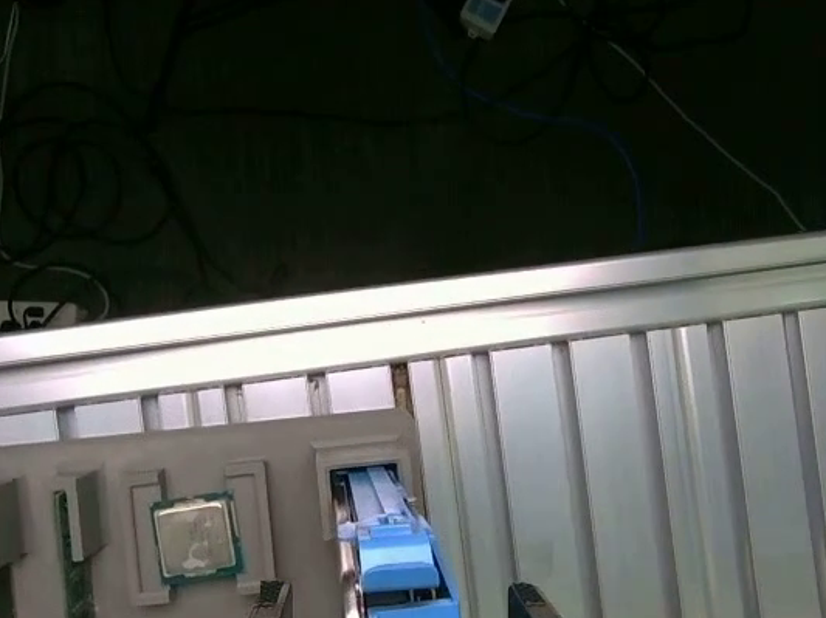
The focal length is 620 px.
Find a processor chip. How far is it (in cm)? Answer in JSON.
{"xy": [194, 538], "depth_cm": 27.1}
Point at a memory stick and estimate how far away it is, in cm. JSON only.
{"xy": [73, 580], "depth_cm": 26.0}
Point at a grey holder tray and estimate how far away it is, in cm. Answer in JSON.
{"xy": [36, 462], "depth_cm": 27.9}
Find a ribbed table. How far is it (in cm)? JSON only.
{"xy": [640, 449], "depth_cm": 30.2}
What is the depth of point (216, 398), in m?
0.29
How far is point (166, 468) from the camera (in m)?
0.28
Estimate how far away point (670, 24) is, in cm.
115.1
